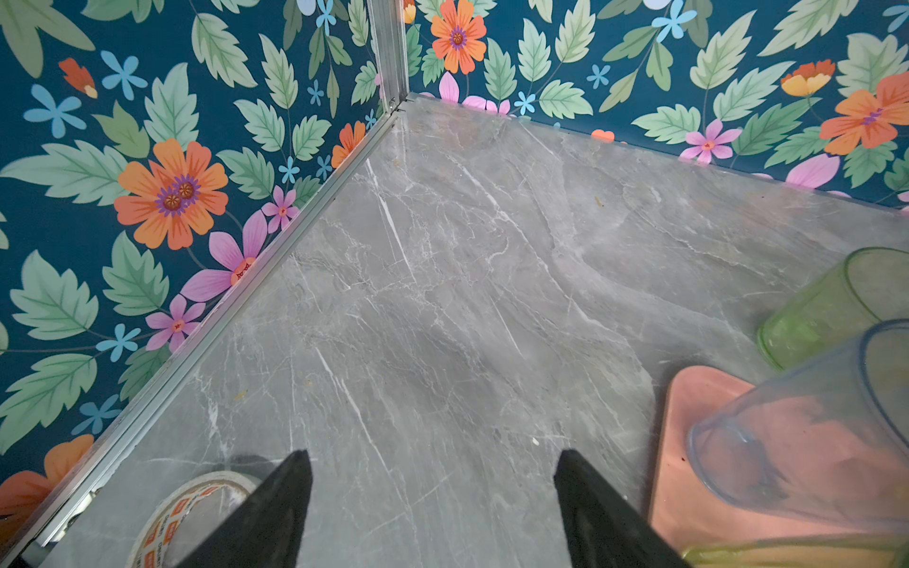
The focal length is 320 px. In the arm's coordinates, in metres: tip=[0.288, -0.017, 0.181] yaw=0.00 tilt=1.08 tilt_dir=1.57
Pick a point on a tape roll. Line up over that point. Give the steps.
Tape roll: pixel (197, 511)
Going straight down, the gripper lands at: (432, 503)
Error right in the image ≈ -0.175 m
Error up in the image ≈ -0.004 m
Image right, in the arm's axes = (cos(yaw), sin(yaw)) = (cos(0.00), sin(0.00)) = (1.000, 0.000)
Image up, in the arm's axes = (-sin(yaw), cos(yaw)) = (0.000, 1.000)
Move = error right × image right + error up × image up = -0.175 × (1.000, 0.000) + (-0.004) × (0.000, 1.000) = (-0.175, -0.004) m
Goal = tip + move = (0.288, -0.017) + (-0.175, -0.004) = (0.113, -0.021) m
Length of the move = √((-0.175)² + (-0.004)²) = 0.175 m
Lined up before moving (within 0.02 m)? 0.175 ≥ 0.02, so no
